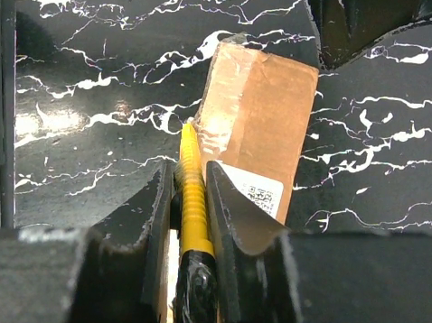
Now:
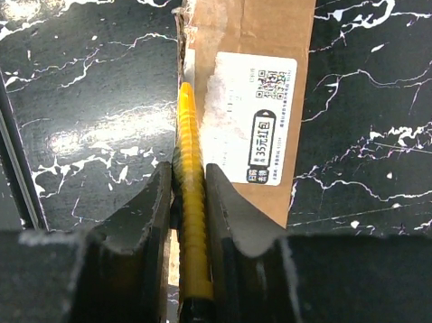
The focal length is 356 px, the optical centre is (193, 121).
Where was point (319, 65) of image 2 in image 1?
[311, 200]
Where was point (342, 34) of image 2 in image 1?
[331, 175]
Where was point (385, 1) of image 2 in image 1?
[365, 151]
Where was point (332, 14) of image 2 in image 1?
[321, 157]
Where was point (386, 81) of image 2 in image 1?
[371, 222]
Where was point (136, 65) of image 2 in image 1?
[143, 182]
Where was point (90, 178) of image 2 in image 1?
hidden
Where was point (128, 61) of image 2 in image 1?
[137, 178]
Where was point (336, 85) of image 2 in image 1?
[326, 221]
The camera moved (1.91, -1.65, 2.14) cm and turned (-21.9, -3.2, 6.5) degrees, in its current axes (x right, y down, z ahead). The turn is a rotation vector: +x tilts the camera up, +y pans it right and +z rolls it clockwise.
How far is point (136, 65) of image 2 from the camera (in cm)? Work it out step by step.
Match in image 1: (143, 182)
Lens distortion: small
With the camera's turn undone = (143, 182) rotated by (21.9, 3.2, -6.5) degrees = (163, 49)
Parallax in x = 163 − 136 = 27 px
Pixels from centre = 163 − 193 = -30 px
Depth = (focal length × move right − pixels from centre × move ahead) / parallax = (356 × 1.91 − (-30) × 2.14) / 27 = (679.96 − (-64.2)) / 27 = 744.16 / 27 = 27.6 cm
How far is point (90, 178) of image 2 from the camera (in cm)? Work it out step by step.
Match in image 1: hidden, so can't triangulate
Depth ≈ 29.5 cm
